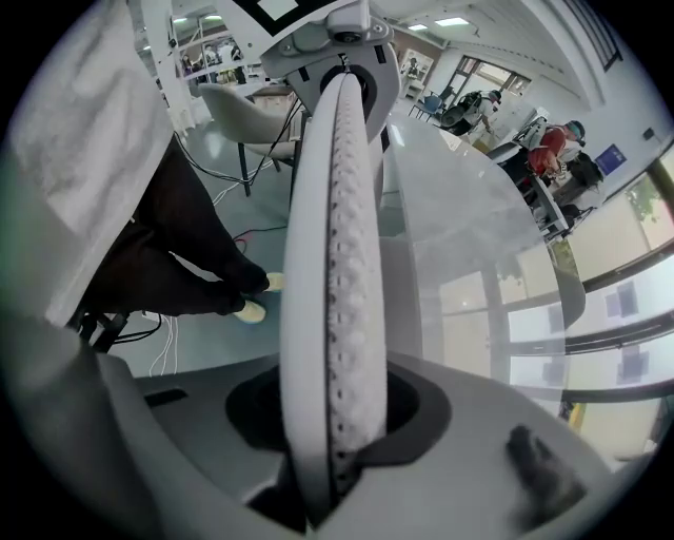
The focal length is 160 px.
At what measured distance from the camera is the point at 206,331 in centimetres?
71.7

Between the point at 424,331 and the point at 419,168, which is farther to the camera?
the point at 419,168

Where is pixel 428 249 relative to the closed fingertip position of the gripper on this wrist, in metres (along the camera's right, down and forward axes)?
(0.125, -0.082, 0.093)

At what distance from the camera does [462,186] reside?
288mm

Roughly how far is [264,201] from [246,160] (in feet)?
1.883

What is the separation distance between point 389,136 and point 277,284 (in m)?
0.796

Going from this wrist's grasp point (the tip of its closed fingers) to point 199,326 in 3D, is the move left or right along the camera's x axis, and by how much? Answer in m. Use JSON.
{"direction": "left", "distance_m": 0.815}

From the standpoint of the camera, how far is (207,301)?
0.530m

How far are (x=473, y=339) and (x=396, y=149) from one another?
0.370 m

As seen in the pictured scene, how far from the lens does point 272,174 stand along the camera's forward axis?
44.34 inches

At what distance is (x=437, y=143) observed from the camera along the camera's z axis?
34.7 centimetres

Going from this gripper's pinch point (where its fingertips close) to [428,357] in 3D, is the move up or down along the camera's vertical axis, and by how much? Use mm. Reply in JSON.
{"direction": "down", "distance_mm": 43}

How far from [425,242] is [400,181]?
115 mm

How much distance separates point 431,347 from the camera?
6.16 inches

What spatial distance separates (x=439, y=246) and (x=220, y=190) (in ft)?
4.871

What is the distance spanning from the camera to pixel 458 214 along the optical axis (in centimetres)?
24.4

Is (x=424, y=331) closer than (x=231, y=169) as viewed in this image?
Yes

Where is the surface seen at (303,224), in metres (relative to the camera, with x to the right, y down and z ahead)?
(-0.015, -0.019, 0.062)

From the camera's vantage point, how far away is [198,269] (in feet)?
2.635

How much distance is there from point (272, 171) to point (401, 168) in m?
1.288

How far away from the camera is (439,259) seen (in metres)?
0.198

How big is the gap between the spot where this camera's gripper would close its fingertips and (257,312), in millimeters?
810

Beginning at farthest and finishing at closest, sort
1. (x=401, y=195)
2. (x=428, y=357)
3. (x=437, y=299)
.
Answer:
(x=401, y=195), (x=437, y=299), (x=428, y=357)

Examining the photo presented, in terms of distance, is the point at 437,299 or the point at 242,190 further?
the point at 242,190

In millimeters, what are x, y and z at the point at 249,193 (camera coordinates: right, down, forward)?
(-682, -573, 1014)

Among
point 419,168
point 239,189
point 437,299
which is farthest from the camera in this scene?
point 239,189

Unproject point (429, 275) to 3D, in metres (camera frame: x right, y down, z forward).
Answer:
(0.111, 0.006, 0.186)
